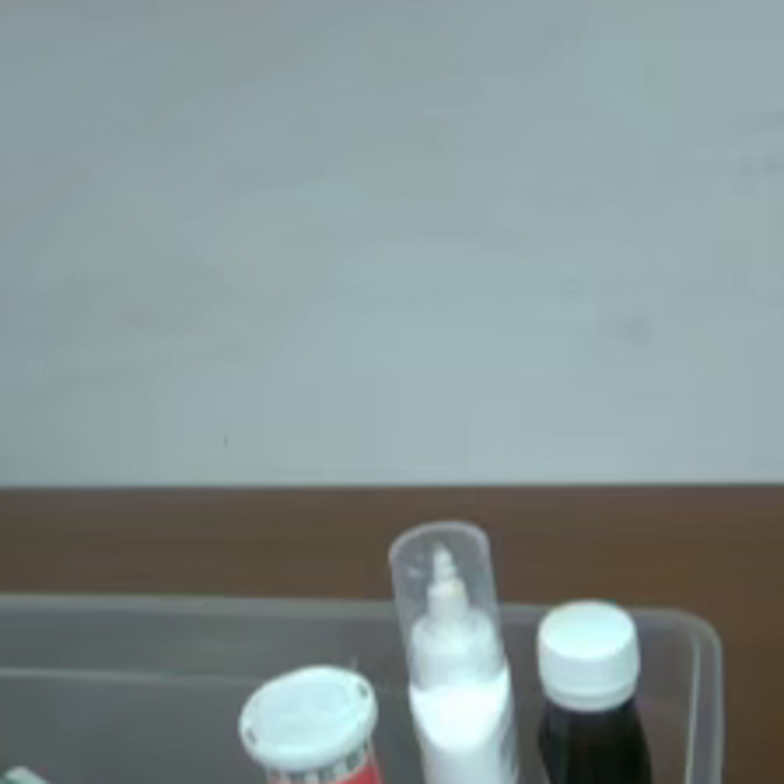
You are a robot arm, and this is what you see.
Question: With the gripper opened to 0.014 m, will the white cap located at (x=593, y=656) fit between the fingers?
Answer: nope

Question: What's the depth to the white cap located at (x=593, y=656)?
Answer: 0.332 m

Question: The white bottle or the container located at (x=78, y=687): which one is farther away from the camera?
Answer: the container

